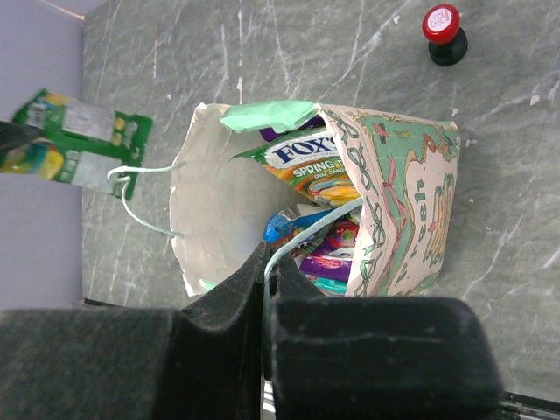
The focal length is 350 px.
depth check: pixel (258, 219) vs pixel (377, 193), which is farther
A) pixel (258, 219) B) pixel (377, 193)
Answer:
A
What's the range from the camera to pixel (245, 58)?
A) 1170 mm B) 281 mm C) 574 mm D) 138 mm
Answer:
C
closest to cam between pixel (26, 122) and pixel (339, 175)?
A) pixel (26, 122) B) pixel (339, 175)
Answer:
B
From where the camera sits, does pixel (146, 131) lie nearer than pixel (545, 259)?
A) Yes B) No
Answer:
B
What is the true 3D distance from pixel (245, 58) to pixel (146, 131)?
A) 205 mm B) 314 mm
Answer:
A
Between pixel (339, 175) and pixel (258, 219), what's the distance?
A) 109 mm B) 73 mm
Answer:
A
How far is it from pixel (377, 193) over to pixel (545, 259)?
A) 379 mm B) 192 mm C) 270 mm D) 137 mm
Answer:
C
